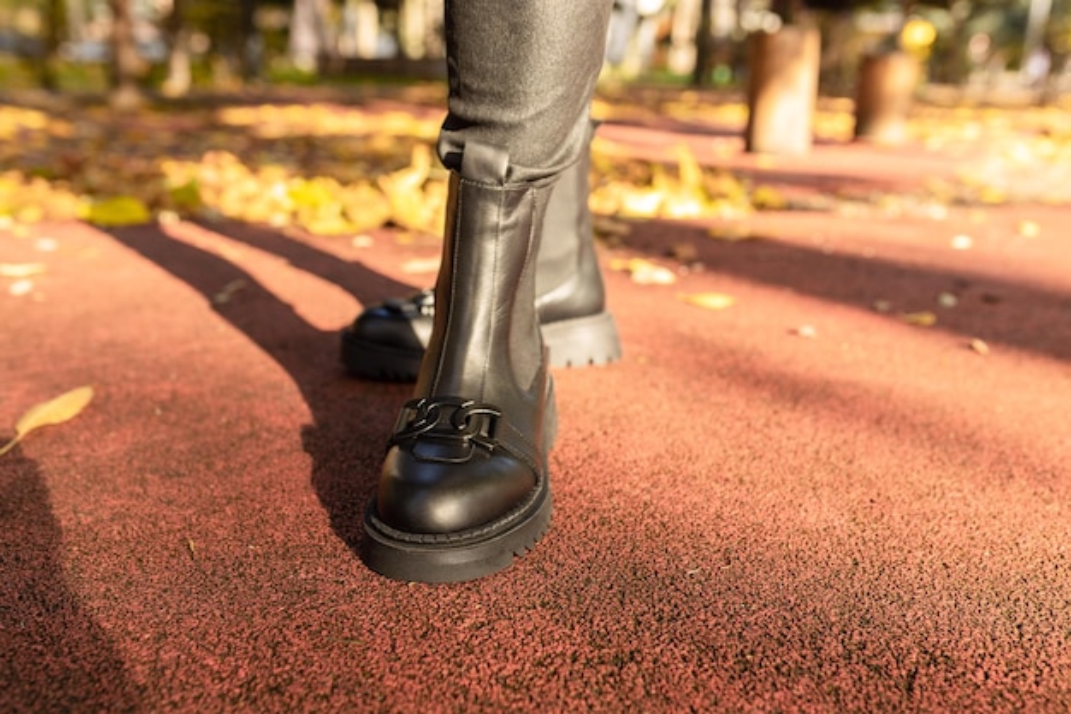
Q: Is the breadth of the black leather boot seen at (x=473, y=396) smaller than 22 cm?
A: yes
